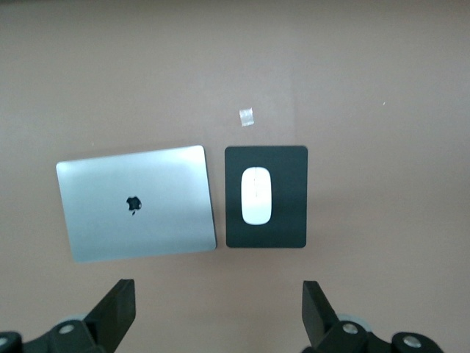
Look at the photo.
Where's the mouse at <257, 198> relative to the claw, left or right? right
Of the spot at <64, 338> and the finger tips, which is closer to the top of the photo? the finger tips
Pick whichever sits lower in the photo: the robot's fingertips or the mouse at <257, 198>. the robot's fingertips
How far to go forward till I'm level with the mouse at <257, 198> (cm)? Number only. 40.0
